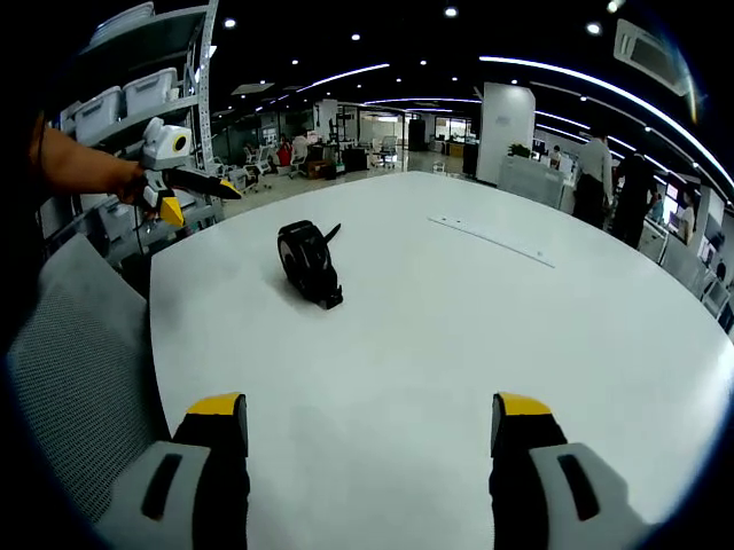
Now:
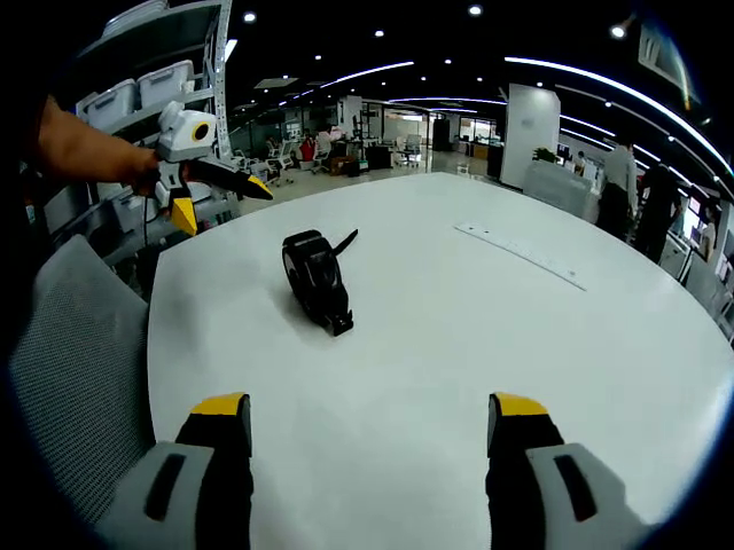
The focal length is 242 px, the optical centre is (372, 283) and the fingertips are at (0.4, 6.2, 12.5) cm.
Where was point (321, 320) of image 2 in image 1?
[315, 297]
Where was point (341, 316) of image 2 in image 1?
[332, 292]
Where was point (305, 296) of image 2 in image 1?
[300, 276]
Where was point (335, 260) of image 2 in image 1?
[326, 245]
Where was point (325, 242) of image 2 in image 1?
[316, 229]
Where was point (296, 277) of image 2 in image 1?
[292, 261]
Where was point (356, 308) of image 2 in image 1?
[344, 287]
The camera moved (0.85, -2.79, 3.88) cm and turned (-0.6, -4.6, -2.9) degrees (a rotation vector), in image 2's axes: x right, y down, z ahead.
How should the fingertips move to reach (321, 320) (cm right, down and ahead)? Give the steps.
Same point in image 1: (315, 297)
Lens distortion: small
Corrected for the turn = (315, 297) rotated by (0.6, 4.6, 2.9) degrees = (335, 292)
Parallax in y = 292 - 320 = -28 px
Pixels from centre = 292 - 283 = 9 px
Depth = (focal length * move down - pixels from centre * move ahead) / parallax = (242 * (-2.79) - 9 * 3.88) / (-28) = (-675.18 - 34.92) / (-28) = -710.1 / (-28) = 25.4 cm
Right of the camera ≈ -5.5 cm
Down from the camera ≈ 4.0 cm
Offset = (right, down, depth) - fingertips = (-5.5, 4.0, 25.4) - (0.4, 6.2, 12.5) = (-5.9, -2.2, 12.9) cm
Between the fingers? no
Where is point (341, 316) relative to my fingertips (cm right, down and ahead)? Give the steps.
Same point in image 1: (332, 292)
Lens distortion: small
Corrected for the turn = (332, 292) rotated by (0.6, 4.6, 2.9) degrees = (351, 288)
Parallax in y = 288 - 316 = -28 px
Pixels from centre = 288 - 283 = 5 px
Depth = (focal length * move down - pixels from centre * move ahead) / parallax = (242 * (-2.79) - 5 * 3.88) / (-28) = (-675.18 - 19.4) / (-28) = -694.58 / (-28) = 24.8 cm
Right of the camera = (x - centre x) * depth / focal length = (341 - 372) * 24.8 / 242 = -3.2 cm
Down from the camera = (y - centre y) * depth / focal length = (316 - 283) * 24.8 / 242 = 3.4 cm
Offset = (right, down, depth) - fingertips = (-3.2, 3.4, 24.8) - (0.4, 6.2, 12.5) = (-3.6, -2.8, 12.3) cm
Between the fingers? no
